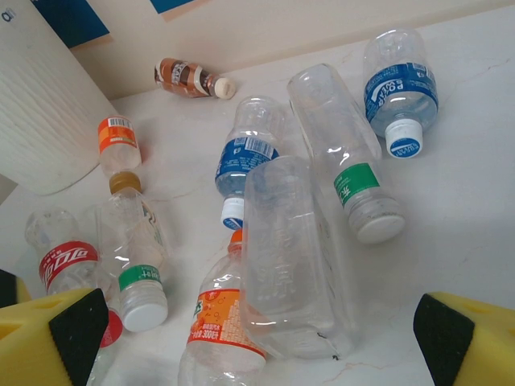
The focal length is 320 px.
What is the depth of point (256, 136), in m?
0.34
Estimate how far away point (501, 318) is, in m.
0.07
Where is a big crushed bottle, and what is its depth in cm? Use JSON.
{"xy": [336, 133], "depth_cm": 29.1}
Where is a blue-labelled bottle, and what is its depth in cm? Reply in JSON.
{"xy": [401, 96], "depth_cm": 28.4}
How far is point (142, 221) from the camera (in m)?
0.35
